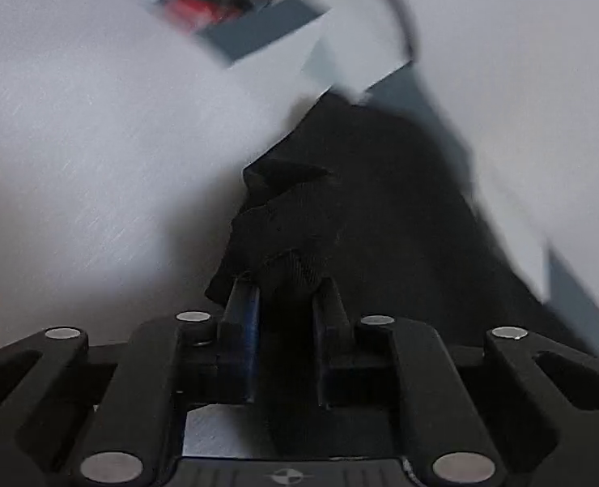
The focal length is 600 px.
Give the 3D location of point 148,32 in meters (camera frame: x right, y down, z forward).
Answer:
(-0.075, -0.102, 0.274)

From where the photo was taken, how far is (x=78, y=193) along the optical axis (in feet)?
0.620

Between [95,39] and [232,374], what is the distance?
189 millimetres

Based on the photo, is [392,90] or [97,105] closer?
[97,105]

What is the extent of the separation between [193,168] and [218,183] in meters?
0.013

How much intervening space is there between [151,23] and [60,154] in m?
0.122

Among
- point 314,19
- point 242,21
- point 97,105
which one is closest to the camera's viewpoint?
point 97,105

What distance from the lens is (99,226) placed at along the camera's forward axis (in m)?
0.189

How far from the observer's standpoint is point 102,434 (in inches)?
2.77

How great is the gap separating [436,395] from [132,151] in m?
0.171

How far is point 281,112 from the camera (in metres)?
0.320

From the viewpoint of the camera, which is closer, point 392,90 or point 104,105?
point 104,105

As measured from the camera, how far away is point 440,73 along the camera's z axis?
1.526 feet

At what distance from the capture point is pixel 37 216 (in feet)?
0.561

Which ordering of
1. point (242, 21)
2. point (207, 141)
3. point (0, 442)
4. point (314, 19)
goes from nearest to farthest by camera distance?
1. point (0, 442)
2. point (207, 141)
3. point (242, 21)
4. point (314, 19)

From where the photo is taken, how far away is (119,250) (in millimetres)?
190

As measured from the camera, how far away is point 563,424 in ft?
0.230

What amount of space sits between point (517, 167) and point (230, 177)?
1.001 feet

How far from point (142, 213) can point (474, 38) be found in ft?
1.124

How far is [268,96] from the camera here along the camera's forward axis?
321 millimetres

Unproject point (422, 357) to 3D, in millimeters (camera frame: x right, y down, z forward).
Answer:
(20, 19, 94)

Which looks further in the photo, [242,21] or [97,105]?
[242,21]

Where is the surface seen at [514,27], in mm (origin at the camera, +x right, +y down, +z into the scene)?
(171, -165, 427)
